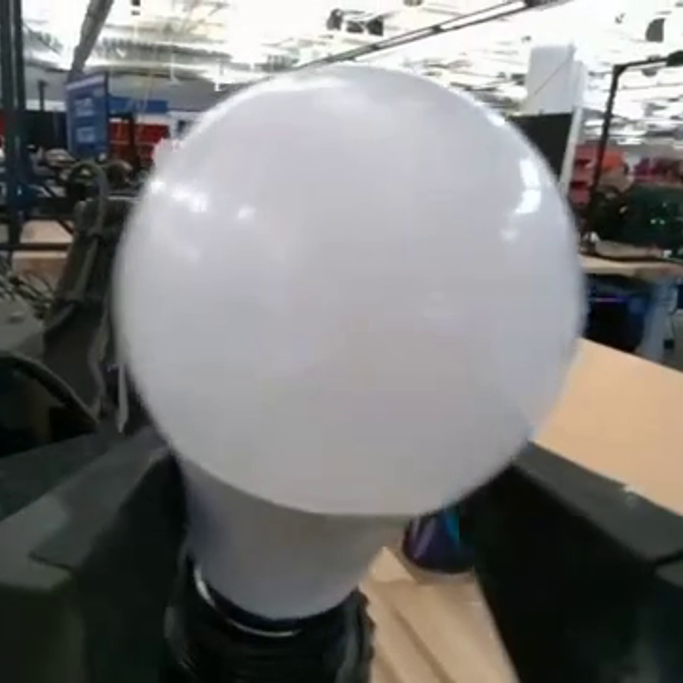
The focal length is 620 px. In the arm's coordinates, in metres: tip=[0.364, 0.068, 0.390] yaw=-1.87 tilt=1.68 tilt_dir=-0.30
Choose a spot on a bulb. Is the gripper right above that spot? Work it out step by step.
Bulb: at (348, 300)
Going straight down, the gripper lands at: (315, 636)
Gap right in the picture: about -0.002 m
Gap up in the picture: about -0.039 m, ignoring height (the point only appears above the landing spot because of the viewpoint)
Picture right, in the arm's axes = (cos(yaw), sin(yaw)) = (cos(-1.87), sin(-1.87)) = (-0.295, -0.956)
Picture up, in the arm's axes = (-sin(yaw), cos(yaw)) = (0.956, -0.295)
Move = gap right * picture right + gap up * picture up = -0.002 * (-0.295, -0.956) + (-0.039) * (0.956, -0.295) = (-0.037, 0.013) m
New position = tip + move = (0.364, 0.068) + (-0.037, 0.013) = (0.327, 0.081) m
Distance to move = sqrt((-0.037)^2 + 0.013^2) = 0.039 m
Lined up (within 0.02 m)? 0.039 >= 0.02, so no
